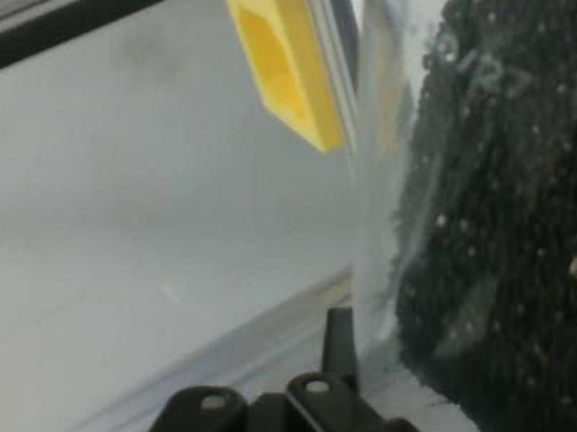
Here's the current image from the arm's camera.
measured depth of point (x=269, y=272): 80.6 centimetres
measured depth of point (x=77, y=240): 90.1 centimetres
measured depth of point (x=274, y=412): 13.4 centimetres
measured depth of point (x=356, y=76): 61.4 centimetres
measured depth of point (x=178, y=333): 77.6 centimetres
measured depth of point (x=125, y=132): 103.5 centimetres
